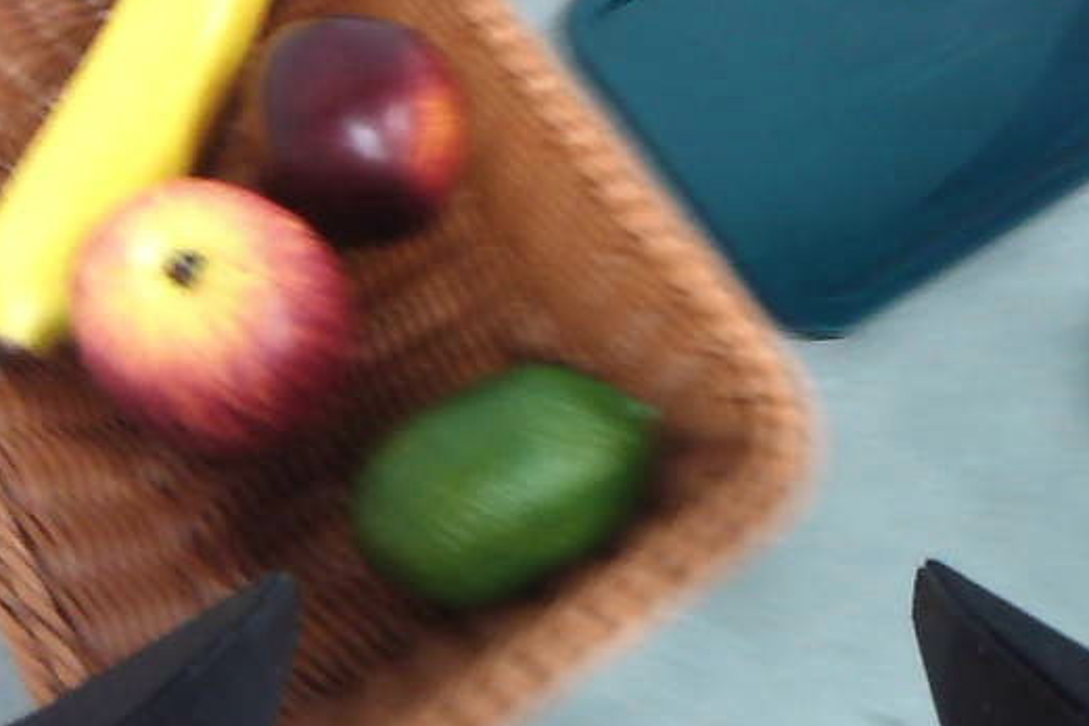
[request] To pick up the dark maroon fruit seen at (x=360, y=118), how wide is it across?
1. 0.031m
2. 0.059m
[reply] 2
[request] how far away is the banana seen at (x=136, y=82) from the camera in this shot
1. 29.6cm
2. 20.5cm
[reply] 1
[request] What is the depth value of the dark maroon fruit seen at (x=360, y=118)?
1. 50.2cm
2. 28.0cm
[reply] 2
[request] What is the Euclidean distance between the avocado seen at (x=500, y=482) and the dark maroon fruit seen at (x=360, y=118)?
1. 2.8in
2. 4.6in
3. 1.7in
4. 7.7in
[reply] 2
